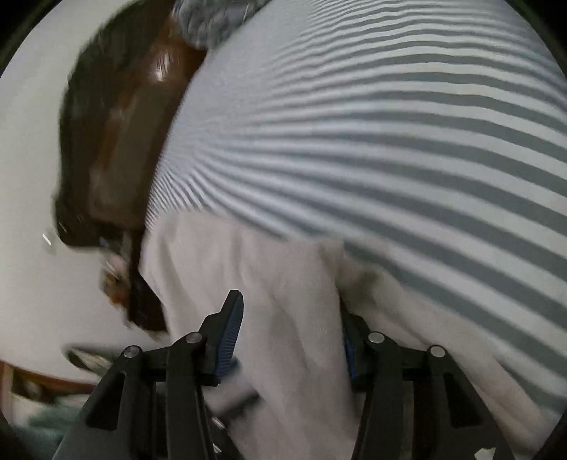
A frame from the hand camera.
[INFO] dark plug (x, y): Not in frame.
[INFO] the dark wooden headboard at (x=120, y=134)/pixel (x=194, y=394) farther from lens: dark wooden headboard at (x=120, y=134)
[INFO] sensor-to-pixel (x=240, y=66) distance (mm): 253
